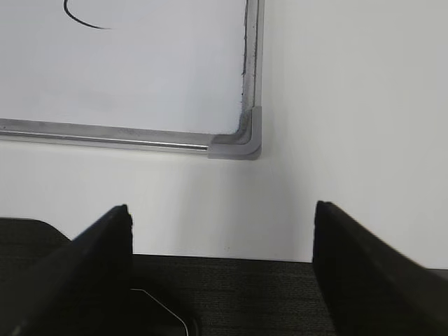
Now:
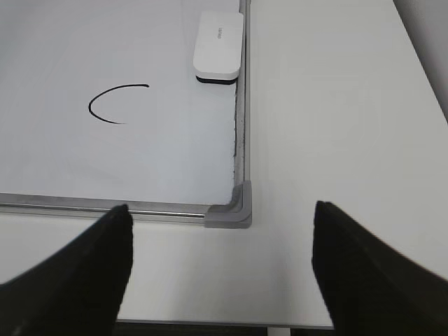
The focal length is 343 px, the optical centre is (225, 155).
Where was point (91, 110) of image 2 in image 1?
[67, 9]
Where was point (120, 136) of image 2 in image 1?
[105, 45]
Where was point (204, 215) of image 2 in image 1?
[206, 146]
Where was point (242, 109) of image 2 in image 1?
[254, 10]
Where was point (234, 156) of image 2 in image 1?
[243, 74]
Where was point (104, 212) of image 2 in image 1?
[94, 141]
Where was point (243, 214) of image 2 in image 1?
[252, 146]
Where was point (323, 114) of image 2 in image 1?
[353, 17]
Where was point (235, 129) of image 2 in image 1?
[245, 37]
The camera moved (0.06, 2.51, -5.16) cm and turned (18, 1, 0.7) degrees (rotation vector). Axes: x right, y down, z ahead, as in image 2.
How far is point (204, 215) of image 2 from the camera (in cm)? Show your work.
In image 1: (206, 146)
Lens distortion: small
Corrected for the turn = (206, 146) rotated by (-18, -1, -0.7) degrees = (200, 257)
Disparity in y = 257 - 215 = 42 px
Pixels from centre = 257 - 155 = 102 px
Depth = (focal length * move down - pixels from centre * move ahead) / disparity = (343 * 2.51 - 102 * (-5.16)) / 42 = (860.93 - (-526.32)) / 42 = 1387.25 / 42 = 33.0 cm
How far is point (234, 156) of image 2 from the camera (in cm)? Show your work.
In image 1: (243, 74)
Lens distortion: small
Corrected for the turn = (243, 74) rotated by (-18, -1, -0.7) degrees = (236, 183)
Disparity in y = 183 - 156 = 27 px
Pixels from centre = 183 - 155 = 28 px
Depth = (focal length * move down - pixels from centre * move ahead) / disparity = (343 * 2.51 - 28 * (-5.16)) / 27 = (860.93 - (-144.48)) / 27 = 1005.41 / 27 = 37.2 cm
